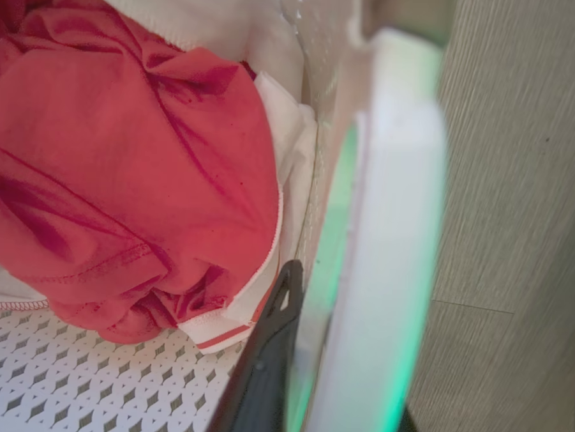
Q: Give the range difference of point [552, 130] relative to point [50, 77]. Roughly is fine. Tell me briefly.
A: 1 inch.
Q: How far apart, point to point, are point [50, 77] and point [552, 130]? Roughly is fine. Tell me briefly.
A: Approximately 10 inches.
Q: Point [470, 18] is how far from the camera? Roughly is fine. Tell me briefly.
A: It's roughly 6 inches from the lens.
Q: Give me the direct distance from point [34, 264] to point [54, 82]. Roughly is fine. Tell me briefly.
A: 3 inches or so.
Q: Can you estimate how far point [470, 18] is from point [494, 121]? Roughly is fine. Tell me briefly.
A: Just about 2 inches.
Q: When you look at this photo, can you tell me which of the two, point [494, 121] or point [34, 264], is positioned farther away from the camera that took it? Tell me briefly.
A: Probably point [494, 121].
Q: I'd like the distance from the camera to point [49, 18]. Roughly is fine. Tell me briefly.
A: 6 inches, roughly.
